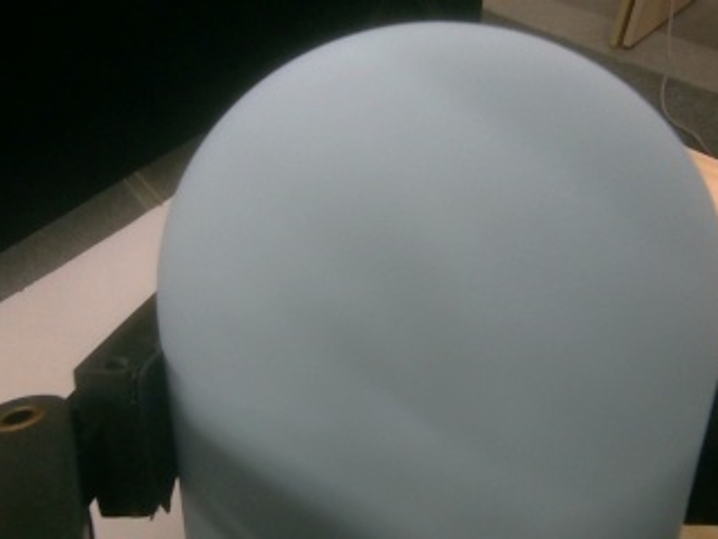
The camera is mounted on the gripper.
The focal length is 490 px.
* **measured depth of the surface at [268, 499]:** 0.066 m
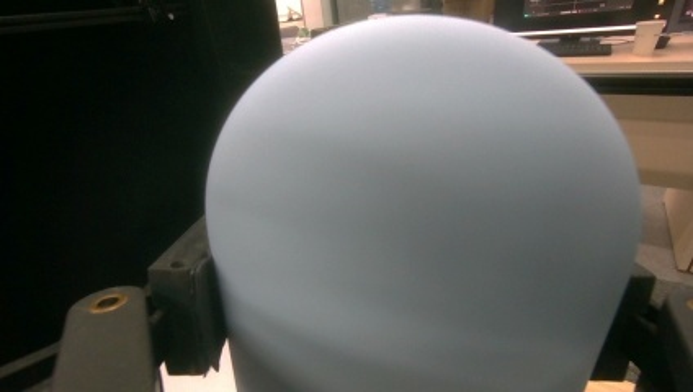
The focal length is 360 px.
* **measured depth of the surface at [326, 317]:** 0.062 m
